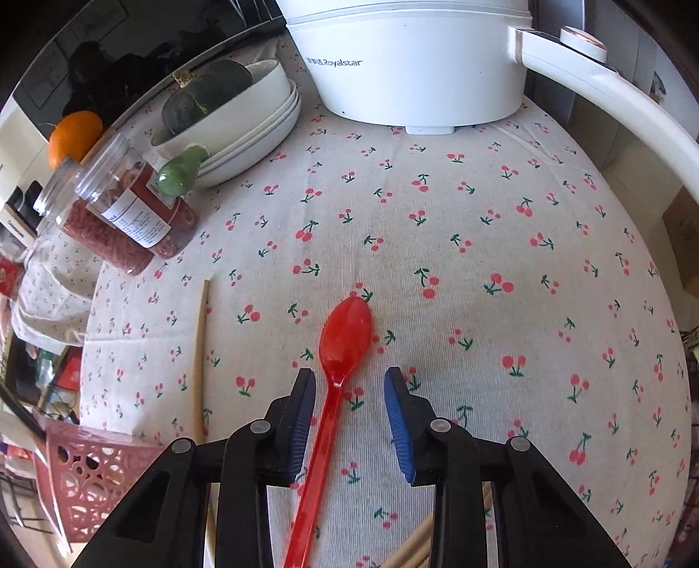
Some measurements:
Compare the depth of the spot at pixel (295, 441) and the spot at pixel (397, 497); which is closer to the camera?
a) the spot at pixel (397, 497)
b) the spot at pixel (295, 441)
b
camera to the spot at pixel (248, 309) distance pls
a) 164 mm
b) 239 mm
a
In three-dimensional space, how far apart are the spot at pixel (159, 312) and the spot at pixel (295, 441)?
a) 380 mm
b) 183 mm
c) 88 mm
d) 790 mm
b
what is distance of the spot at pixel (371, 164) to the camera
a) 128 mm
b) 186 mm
b
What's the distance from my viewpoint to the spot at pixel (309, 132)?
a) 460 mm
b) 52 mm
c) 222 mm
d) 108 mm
c
